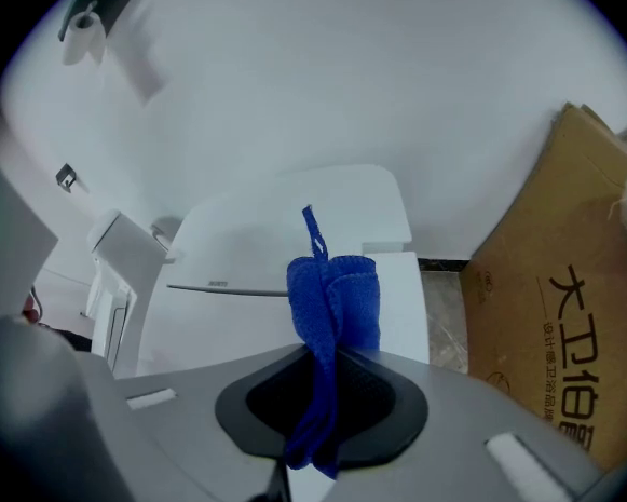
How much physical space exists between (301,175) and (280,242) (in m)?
0.128

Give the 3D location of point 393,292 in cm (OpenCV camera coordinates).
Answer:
(6.8, 3.5, 12.7)

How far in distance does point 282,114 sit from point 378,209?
273 millimetres

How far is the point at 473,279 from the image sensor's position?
42.7 centimetres

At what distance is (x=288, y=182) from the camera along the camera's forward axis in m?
0.250

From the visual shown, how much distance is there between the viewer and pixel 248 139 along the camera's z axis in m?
0.322

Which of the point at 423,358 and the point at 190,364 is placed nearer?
the point at 423,358

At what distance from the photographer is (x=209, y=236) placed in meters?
0.242

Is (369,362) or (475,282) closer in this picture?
(369,362)

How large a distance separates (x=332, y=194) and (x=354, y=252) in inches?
3.60

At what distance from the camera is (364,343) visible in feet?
0.329

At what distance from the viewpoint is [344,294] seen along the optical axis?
104mm

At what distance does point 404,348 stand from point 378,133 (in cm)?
34.4

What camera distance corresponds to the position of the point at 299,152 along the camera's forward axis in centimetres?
33.4

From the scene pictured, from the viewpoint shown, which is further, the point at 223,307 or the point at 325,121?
the point at 325,121

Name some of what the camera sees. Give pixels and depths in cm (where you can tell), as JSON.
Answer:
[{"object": "paper roll holder", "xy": [111, 3]}, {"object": "folded blue cloth", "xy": [334, 294], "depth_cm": 10.2}, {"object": "lid", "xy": [230, 323], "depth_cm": 15.6}]

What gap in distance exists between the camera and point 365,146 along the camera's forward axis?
0.953ft

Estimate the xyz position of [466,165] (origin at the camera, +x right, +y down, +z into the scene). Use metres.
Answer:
(0.320, -0.188, 0.243)
